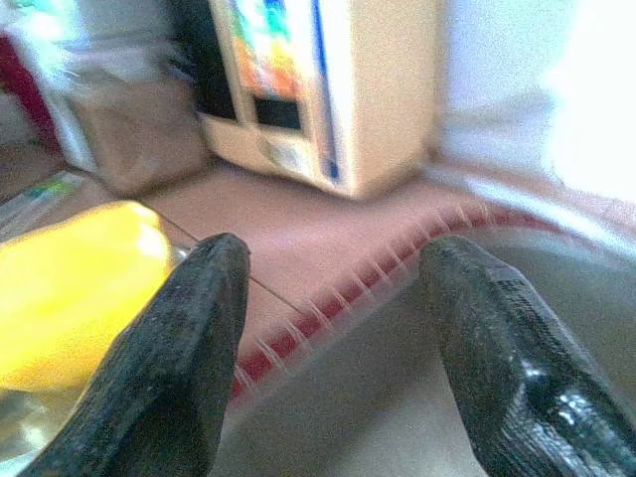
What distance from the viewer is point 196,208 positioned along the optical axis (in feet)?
1.26

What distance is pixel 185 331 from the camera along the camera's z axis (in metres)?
0.06

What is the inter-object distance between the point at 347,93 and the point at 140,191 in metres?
0.25

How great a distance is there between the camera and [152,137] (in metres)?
0.40

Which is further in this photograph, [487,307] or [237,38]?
[237,38]

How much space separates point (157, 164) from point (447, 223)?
0.954 feet

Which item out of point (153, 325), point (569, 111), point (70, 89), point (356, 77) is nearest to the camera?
point (153, 325)

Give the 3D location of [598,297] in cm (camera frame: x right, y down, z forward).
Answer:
(19.8, 4.5, 27.4)

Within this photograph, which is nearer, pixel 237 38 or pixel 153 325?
pixel 153 325

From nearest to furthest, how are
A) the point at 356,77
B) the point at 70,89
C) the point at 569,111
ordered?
the point at 356,77
the point at 569,111
the point at 70,89

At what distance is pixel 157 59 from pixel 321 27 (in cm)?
19.8

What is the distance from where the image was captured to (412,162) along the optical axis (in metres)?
0.36

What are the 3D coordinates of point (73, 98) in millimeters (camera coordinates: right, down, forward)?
(-232, -129, 383)

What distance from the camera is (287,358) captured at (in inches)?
9.03

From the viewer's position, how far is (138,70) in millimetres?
374

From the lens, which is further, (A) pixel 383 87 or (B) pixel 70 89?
(B) pixel 70 89

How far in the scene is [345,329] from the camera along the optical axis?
25.8 cm

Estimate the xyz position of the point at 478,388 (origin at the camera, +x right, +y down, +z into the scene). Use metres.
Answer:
(0.028, 0.027, 0.068)

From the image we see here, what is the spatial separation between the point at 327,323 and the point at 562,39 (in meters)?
0.28

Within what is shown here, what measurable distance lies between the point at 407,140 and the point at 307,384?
21.7 centimetres

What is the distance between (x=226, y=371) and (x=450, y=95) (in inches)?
15.12

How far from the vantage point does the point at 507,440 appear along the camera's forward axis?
0.198ft

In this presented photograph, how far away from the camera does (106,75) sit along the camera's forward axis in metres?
0.37
